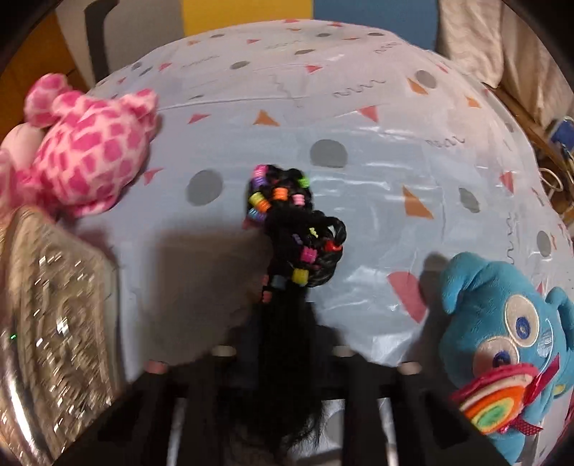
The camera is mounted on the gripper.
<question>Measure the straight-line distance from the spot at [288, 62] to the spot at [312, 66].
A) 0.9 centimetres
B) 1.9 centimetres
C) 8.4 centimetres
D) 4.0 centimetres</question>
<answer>D)</answer>
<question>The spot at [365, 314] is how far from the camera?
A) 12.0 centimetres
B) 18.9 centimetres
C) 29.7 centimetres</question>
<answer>A)</answer>
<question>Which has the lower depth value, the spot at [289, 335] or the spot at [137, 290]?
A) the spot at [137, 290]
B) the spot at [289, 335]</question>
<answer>B)</answer>
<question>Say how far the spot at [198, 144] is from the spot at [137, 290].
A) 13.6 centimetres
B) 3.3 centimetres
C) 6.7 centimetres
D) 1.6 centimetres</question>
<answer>A)</answer>
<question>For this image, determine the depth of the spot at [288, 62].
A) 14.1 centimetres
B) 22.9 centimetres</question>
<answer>B)</answer>
